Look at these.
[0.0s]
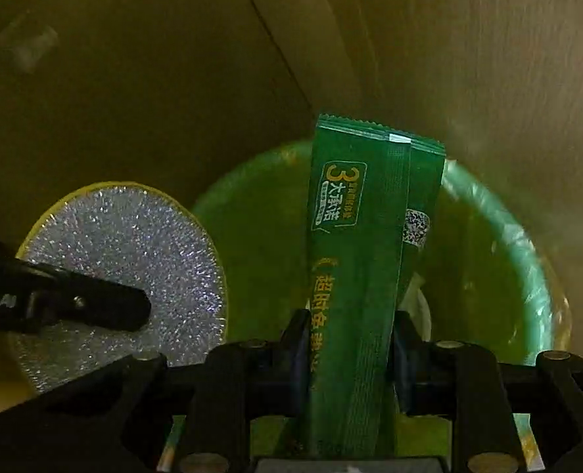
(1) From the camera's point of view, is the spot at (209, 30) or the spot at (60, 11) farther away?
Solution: the spot at (209, 30)
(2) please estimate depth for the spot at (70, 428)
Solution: 6.3 centimetres
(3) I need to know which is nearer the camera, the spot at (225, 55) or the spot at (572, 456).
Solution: the spot at (572, 456)
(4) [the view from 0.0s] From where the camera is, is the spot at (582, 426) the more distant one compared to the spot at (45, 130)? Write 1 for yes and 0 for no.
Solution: 0
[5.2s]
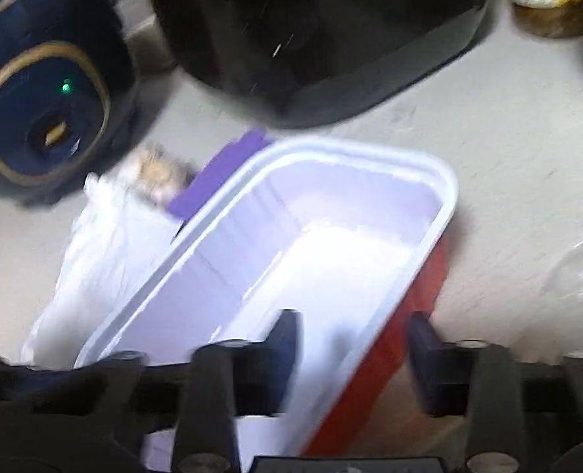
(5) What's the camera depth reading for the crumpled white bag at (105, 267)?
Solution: 29.8 centimetres
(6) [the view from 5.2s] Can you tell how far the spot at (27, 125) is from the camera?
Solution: 36.3 centimetres
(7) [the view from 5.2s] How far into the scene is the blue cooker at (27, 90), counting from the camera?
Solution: 34.9 centimetres
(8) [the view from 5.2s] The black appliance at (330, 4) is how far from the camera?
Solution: 28.3 centimetres
